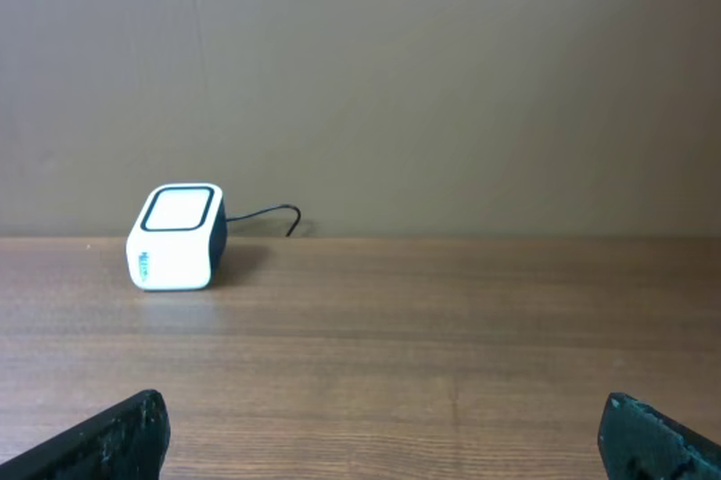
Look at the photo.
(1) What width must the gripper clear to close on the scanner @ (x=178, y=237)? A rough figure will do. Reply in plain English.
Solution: The real width of the scanner @ (x=178, y=237) is roughly 10 cm.
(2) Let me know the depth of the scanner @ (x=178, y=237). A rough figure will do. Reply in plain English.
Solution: From where the picture was taken, the scanner @ (x=178, y=237) is about 48 cm away.
